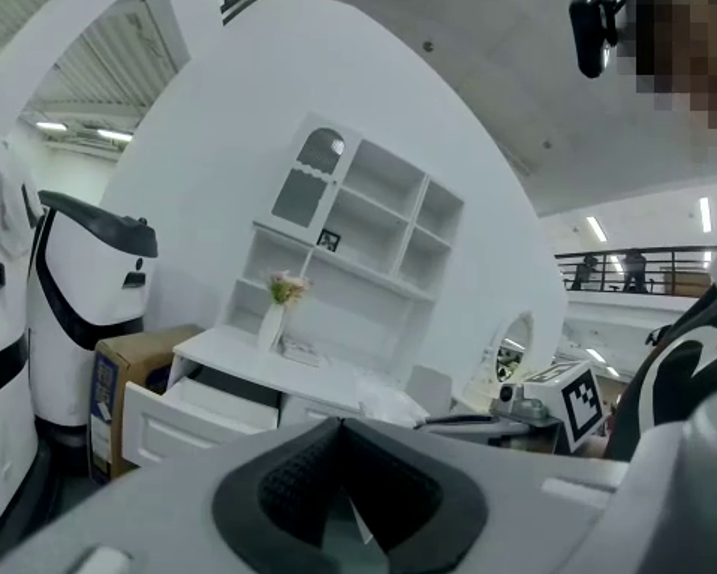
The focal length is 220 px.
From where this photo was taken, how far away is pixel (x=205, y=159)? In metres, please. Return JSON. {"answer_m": 1.131}
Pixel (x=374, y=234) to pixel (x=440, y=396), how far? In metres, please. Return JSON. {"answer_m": 1.202}
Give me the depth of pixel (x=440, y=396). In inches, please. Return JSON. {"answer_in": 57.4}
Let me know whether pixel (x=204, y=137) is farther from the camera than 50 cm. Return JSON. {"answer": true}
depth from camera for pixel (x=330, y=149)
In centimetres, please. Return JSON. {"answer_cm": 106.2}
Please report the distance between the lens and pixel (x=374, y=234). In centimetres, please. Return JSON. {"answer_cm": 138.5}
